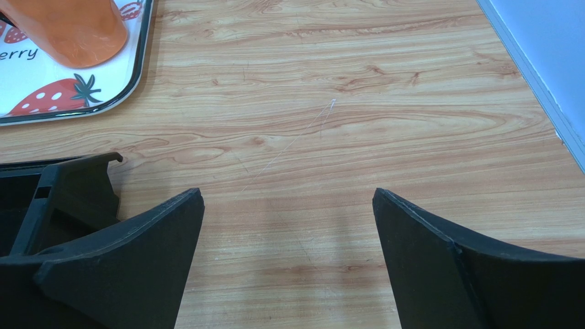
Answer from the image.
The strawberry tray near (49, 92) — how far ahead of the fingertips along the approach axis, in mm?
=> 156
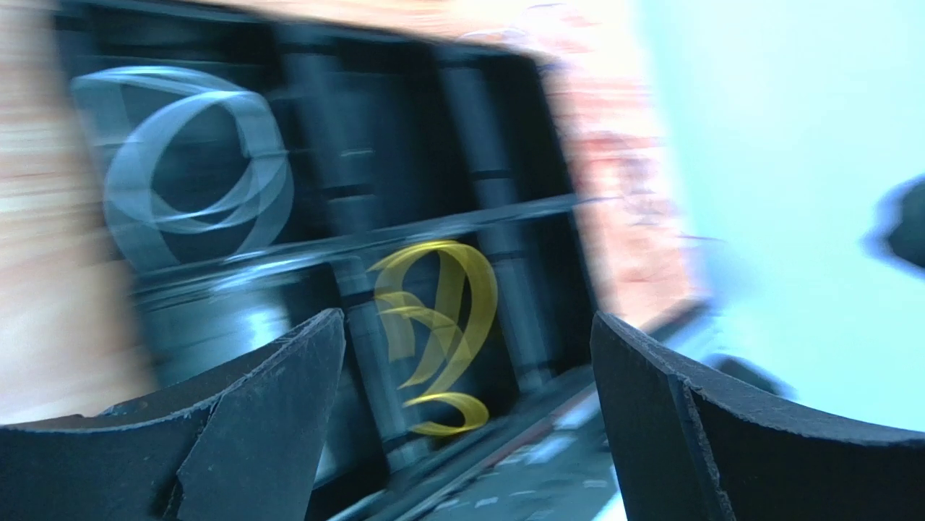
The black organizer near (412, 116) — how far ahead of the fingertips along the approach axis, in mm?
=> 268
